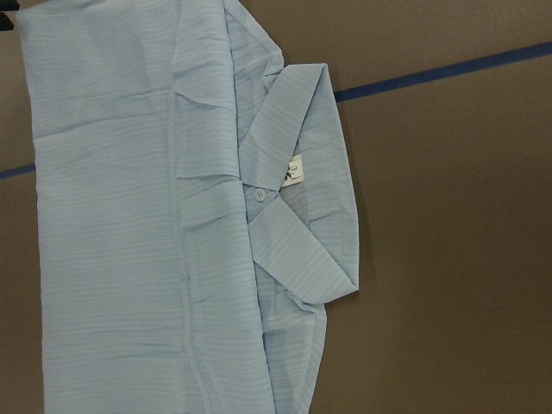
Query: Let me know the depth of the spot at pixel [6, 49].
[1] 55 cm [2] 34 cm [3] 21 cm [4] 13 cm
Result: 1
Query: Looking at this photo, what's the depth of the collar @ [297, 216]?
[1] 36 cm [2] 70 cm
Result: 1
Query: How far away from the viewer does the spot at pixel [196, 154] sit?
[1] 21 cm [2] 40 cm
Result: 2
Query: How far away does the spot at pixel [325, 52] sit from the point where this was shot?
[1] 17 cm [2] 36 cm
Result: 2
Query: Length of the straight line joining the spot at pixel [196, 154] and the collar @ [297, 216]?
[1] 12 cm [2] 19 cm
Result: 1
